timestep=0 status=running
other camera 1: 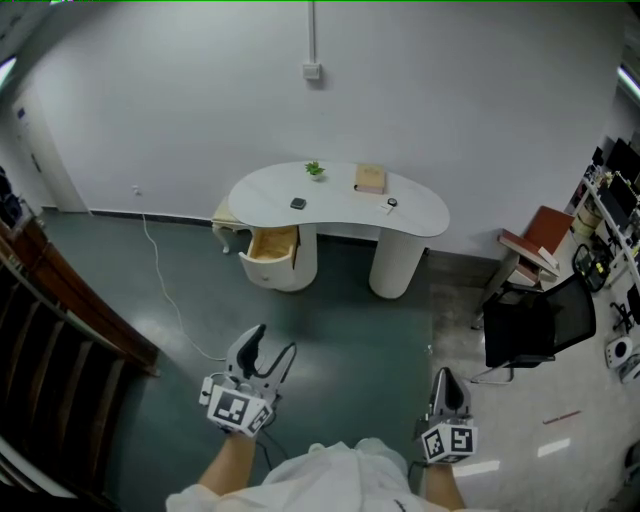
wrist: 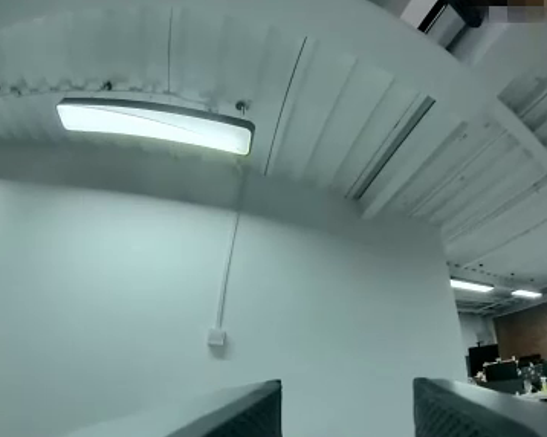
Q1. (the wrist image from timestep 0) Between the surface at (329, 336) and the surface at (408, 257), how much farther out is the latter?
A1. Around 0.48 m, I think.

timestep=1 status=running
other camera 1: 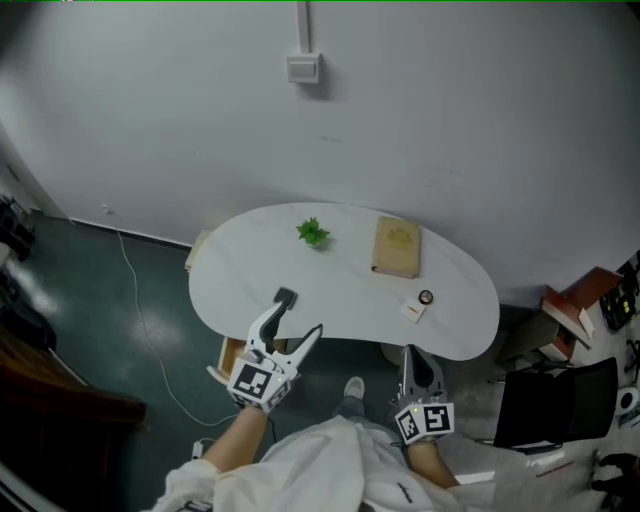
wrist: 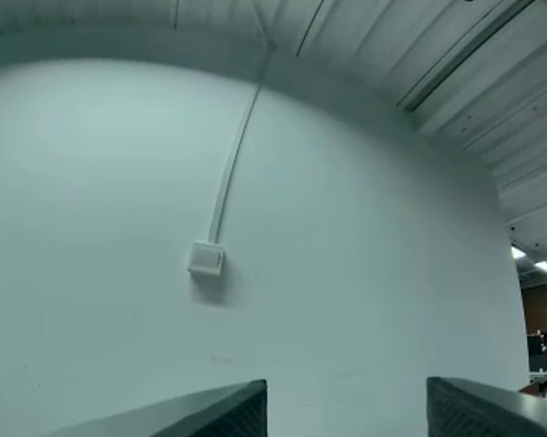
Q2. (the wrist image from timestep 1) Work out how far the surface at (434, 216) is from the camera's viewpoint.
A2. Close to 1.02 m.

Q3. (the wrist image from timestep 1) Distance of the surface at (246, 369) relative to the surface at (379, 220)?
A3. 0.76 m

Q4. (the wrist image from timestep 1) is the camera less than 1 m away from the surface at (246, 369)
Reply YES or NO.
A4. YES

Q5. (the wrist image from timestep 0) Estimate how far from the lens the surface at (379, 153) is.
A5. It's about 1.61 m away.

